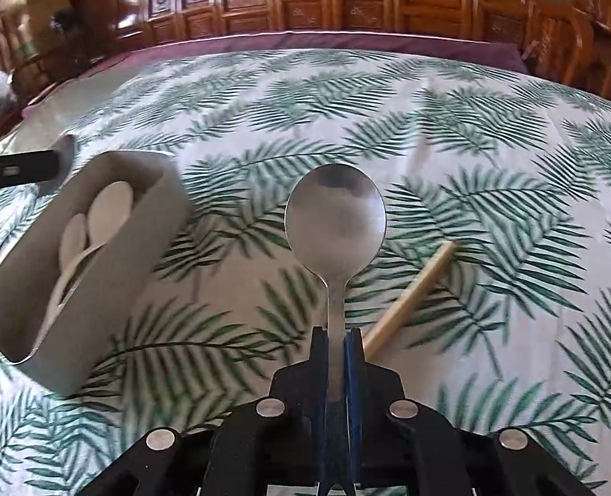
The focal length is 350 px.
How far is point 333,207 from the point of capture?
0.476 ft

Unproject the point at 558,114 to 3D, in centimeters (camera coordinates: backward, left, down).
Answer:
(-36.2, -33.9, -18.5)

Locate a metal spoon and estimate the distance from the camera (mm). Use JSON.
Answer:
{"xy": [335, 224], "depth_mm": 144}

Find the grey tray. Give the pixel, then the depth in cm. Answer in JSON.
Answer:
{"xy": [108, 267], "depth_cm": 21.1}

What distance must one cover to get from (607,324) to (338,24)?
121.3 cm

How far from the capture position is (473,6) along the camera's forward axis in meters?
0.836

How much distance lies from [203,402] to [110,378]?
74 millimetres

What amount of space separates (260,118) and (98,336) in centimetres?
30.2

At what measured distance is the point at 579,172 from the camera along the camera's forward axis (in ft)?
0.914

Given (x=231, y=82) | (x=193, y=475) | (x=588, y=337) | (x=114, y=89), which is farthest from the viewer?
(x=114, y=89)

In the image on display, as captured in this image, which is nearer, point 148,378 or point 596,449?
point 596,449

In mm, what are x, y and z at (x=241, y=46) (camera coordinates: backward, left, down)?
(-1013, 222, -661)

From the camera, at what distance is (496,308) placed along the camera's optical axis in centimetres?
20.1

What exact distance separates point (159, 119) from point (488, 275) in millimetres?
456

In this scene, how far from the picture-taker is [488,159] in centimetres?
30.3

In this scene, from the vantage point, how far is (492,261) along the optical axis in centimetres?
22.5

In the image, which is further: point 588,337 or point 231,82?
point 231,82

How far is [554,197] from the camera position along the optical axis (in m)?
0.258

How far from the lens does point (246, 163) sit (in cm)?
33.7
